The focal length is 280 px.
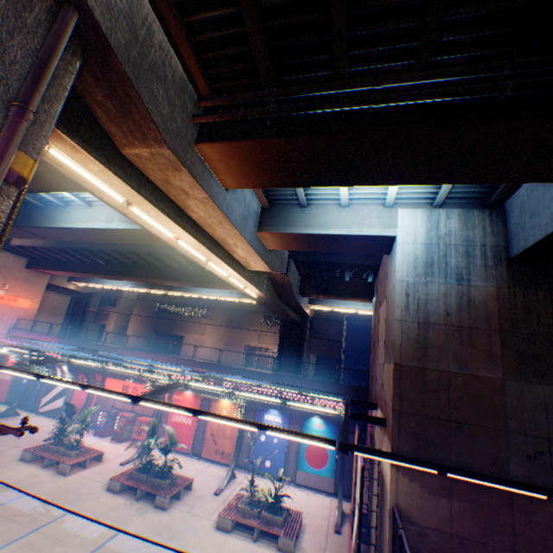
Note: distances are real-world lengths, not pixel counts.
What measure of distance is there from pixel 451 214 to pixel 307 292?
13.4m

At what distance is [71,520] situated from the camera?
12812 mm

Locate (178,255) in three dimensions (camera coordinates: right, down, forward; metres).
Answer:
(-8.36, -1.81, 23.58)

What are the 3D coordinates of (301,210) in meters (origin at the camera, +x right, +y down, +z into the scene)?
(1.10, -2.94, 12.30)

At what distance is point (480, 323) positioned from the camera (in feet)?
30.6

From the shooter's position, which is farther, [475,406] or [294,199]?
[294,199]

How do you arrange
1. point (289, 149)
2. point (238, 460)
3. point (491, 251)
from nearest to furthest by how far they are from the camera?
point (289, 149), point (491, 251), point (238, 460)

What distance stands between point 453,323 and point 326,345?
33367 millimetres

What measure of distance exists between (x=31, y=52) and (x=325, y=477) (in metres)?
23.9

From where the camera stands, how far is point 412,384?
9289mm

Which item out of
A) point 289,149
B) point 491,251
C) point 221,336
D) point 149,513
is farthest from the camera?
point 221,336

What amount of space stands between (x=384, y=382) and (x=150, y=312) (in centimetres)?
4811

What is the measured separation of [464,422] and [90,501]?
18063 mm

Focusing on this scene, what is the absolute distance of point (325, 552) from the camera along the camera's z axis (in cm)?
1320

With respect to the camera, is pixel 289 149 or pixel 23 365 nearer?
pixel 289 149

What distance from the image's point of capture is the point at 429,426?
29.0 ft

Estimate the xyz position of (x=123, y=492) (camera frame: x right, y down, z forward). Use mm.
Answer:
(-8648, 12225, 15680)

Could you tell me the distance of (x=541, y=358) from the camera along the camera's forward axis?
8.65 metres

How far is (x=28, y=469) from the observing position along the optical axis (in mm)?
16531

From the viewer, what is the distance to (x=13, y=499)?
13.6 metres

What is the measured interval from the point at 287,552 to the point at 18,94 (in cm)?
1826

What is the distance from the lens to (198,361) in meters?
24.0

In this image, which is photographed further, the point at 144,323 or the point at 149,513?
the point at 144,323
